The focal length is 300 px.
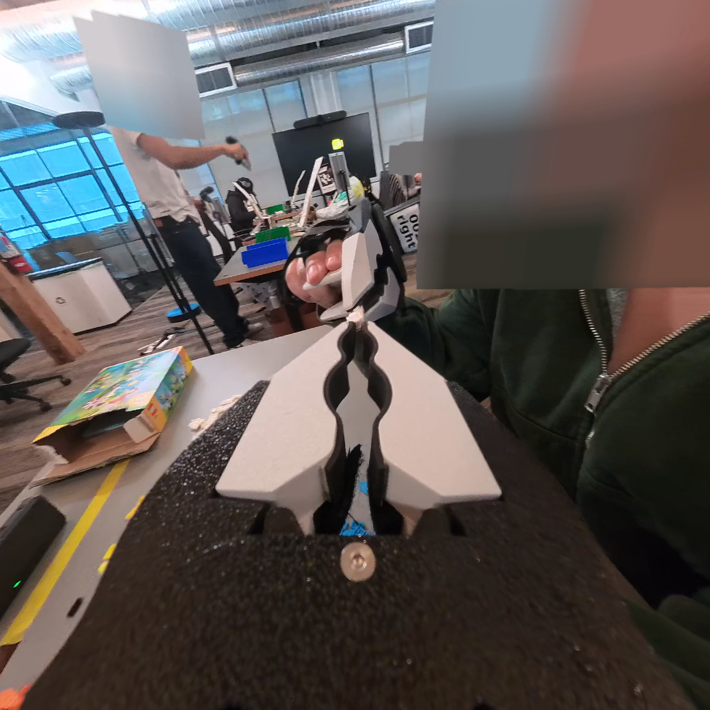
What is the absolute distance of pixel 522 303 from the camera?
30.7cm

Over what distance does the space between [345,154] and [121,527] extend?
18.313ft

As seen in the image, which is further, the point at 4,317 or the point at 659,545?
the point at 4,317

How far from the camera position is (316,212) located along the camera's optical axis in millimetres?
3273

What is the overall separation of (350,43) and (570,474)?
7020 millimetres

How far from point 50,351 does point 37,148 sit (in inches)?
131.74

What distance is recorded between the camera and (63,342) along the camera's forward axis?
2.93 meters

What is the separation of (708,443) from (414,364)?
22.6cm

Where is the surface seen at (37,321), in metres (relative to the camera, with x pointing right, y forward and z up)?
(-2.961, 2.778, 0.309)

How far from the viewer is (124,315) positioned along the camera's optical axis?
4075mm

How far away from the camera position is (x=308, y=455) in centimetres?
7.2

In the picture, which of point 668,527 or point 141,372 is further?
point 141,372

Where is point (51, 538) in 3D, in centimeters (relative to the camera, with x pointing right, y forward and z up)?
(-40.8, 40.0, -24.6)

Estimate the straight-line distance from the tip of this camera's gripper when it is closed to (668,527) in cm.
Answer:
27.2

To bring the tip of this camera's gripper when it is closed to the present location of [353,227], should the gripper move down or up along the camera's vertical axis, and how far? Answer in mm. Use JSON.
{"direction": "up", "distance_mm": 75}

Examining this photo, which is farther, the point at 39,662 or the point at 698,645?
the point at 39,662

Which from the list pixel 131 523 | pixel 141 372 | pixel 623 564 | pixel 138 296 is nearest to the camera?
pixel 131 523

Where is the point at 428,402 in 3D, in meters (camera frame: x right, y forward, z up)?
(0.022, 0.087, -0.014)

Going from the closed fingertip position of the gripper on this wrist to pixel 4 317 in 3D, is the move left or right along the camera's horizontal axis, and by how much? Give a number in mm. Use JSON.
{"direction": "left", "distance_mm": 4400}

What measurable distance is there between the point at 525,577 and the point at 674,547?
289 millimetres

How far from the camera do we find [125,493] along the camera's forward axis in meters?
0.45

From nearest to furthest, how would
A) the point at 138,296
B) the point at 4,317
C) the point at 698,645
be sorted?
the point at 698,645 < the point at 4,317 < the point at 138,296

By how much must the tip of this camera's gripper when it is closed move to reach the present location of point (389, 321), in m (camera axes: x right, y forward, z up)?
(0.043, 0.220, 0.027)

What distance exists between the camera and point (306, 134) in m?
4.86

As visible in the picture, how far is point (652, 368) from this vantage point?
0.709 feet

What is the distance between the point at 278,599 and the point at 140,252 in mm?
6290

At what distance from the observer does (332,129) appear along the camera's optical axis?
477.7 cm
